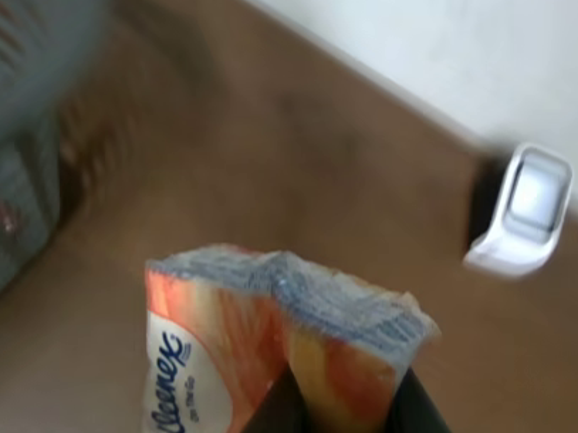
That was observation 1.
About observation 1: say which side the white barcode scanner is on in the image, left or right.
right

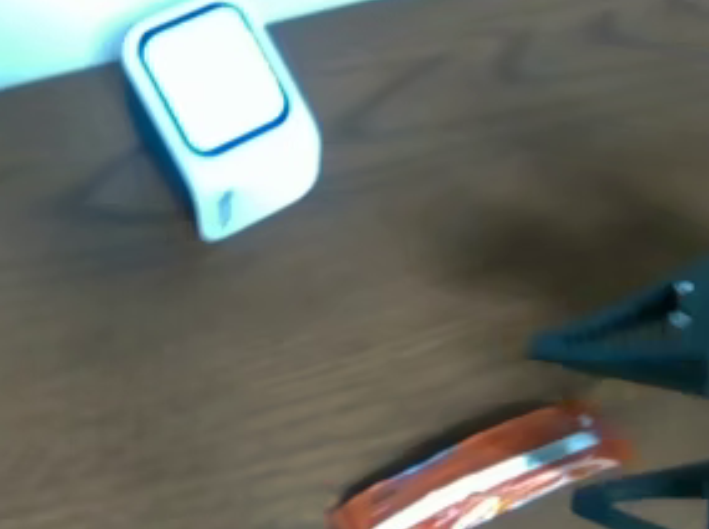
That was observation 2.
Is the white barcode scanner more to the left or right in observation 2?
left

